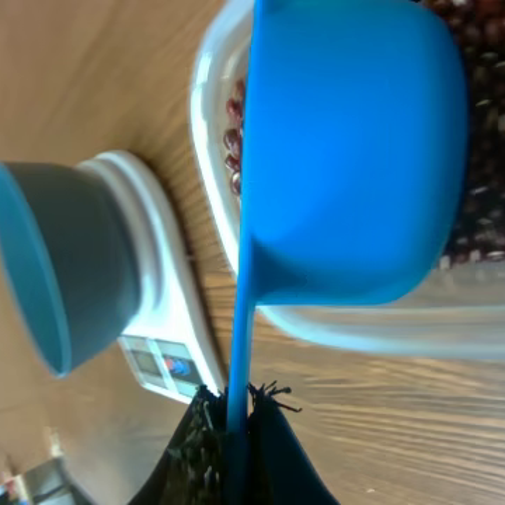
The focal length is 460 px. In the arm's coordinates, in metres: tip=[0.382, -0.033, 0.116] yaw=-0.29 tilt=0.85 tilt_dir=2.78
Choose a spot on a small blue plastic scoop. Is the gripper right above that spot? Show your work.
Small blue plastic scoop: pixel (355, 146)
Going straight down, the gripper lands at: (396, 324)
Offset right in the image ≈ -0.003 m
Offset up in the image ≈ 0.051 m
Image right, in the arm's axes = (cos(yaw), sin(yaw)) = (cos(-0.29), sin(-0.29)) = (0.958, -0.286)
Image up, in the arm's axes = (-sin(yaw), cos(yaw)) = (0.286, 0.958)
Move = offset right · image right + offset up · image up = -0.003 · (0.958, -0.286) + 0.051 · (0.286, 0.958) = (0.012, 0.050) m
Goal = tip + move = (0.382, -0.033) + (0.012, 0.050) = (0.394, 0.017) m
Distance to move = √(0.012² + 0.050²) = 0.051 m
Lined up (within 0.02 m)? 0.051 ≥ 0.02, so no
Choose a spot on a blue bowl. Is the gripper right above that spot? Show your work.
Blue bowl: pixel (59, 229)
Going straight down, the gripper lands at: (396, 324)
Offset right in the image ≈ -0.221 m
Offset up in the image ≈ -0.024 m (as if seen from straight overhead; perspective puts the point's pixel above the landing spot)
Image right, in the arm's axes = (cos(yaw), sin(yaw)) = (cos(-0.29), sin(-0.29)) = (0.958, -0.286)
Image up, in the arm's axes = (-sin(yaw), cos(yaw)) = (0.286, 0.958)
Move = offset right · image right + offset up · image up = -0.221 · (0.958, -0.286) + (-0.024) · (0.286, 0.958) = (-0.219, 0.040) m
Goal = tip + move = (0.382, -0.033) + (-0.219, 0.040) = (0.163, 0.007) m
Distance to move = √((-0.219)² + 0.040²) = 0.223 m
Lined up (within 0.02 m)? 0.223 ≥ 0.02, so no
